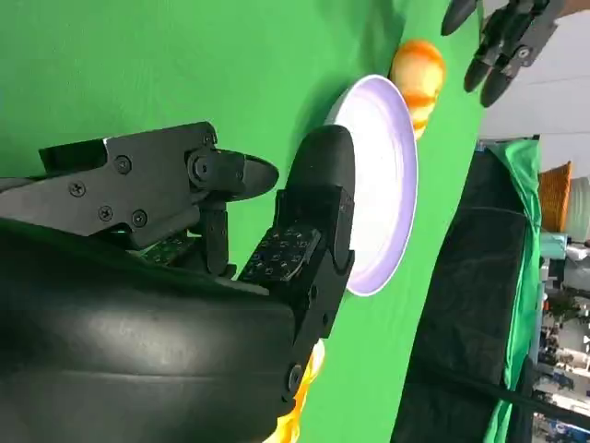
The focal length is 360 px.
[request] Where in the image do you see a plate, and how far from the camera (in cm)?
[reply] column 387, row 185, 33.5 centimetres
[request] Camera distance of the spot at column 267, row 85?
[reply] 22.3 centimetres
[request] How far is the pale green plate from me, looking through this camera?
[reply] Not in this picture
